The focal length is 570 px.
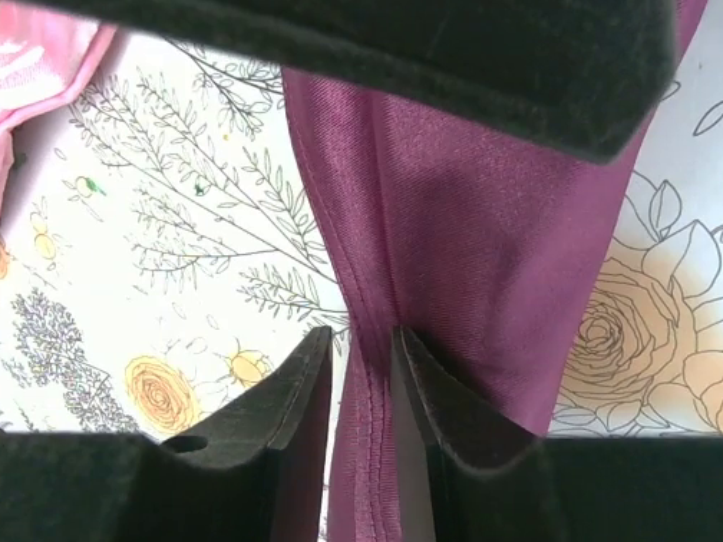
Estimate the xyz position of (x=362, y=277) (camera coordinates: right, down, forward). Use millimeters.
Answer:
(0, 2, 144)

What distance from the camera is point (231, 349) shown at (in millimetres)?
201

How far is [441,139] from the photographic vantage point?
0.392ft

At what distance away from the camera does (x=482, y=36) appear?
49 millimetres

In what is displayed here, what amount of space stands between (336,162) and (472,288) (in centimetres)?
4.4

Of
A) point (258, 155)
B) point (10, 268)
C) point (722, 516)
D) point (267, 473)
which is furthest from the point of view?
point (10, 268)

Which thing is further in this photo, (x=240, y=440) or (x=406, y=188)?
(x=406, y=188)

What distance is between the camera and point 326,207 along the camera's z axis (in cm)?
14.3

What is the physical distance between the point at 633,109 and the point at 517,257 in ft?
0.219

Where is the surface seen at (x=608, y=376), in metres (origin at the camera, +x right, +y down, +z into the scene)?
(0.063, 0.027, 0.142)

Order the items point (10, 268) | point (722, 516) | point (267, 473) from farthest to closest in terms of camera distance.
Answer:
point (10, 268), point (267, 473), point (722, 516)

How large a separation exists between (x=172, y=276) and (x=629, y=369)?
149mm

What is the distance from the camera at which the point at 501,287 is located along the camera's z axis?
126 millimetres

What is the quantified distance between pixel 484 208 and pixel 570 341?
0.044 meters

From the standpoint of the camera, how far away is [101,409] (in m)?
0.255

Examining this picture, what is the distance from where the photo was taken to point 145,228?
0.199 metres

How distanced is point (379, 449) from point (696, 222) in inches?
3.68

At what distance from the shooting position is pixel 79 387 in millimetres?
257

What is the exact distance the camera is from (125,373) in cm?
23.6

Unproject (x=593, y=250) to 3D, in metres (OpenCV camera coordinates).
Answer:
(0.052, -0.005, 0.126)

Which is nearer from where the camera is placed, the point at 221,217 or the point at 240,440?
the point at 240,440

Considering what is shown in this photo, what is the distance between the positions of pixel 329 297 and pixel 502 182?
0.242ft
